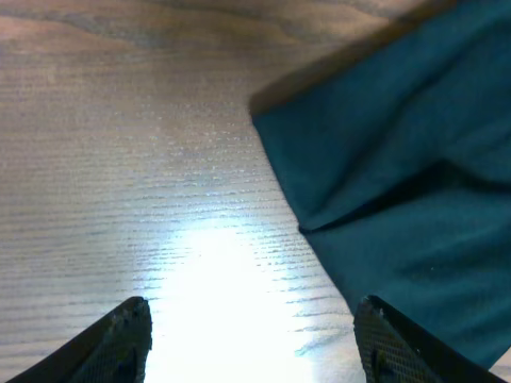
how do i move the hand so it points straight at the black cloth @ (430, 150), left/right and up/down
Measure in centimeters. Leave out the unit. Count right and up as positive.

[10.8, 0.2]

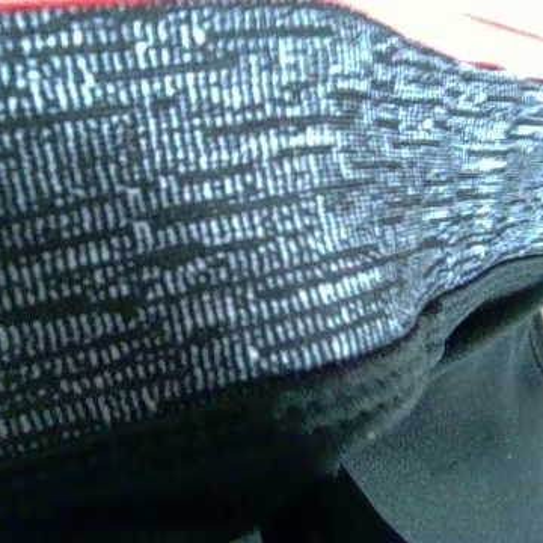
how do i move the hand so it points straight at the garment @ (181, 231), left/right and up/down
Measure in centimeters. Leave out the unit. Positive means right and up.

[-0.9, 4.9]

